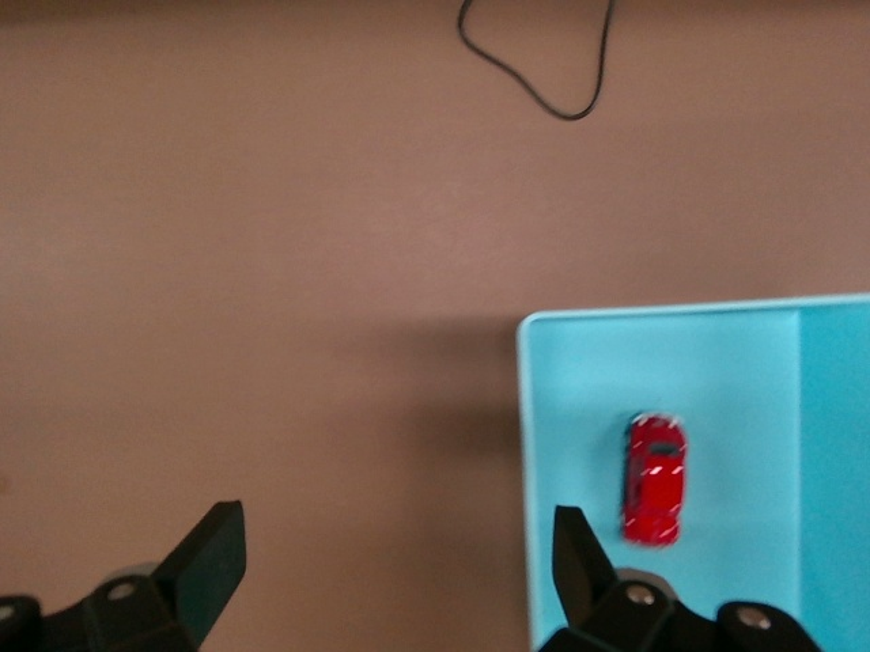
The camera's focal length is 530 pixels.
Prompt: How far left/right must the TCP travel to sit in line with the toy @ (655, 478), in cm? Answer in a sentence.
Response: The off-center distance of the toy @ (655, 478) from the gripper centerline is 18.1 cm right.

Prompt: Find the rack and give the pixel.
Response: I don't see a rack.

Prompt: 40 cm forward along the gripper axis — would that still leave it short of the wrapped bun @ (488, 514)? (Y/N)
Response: I can't spot any wrapped bun.

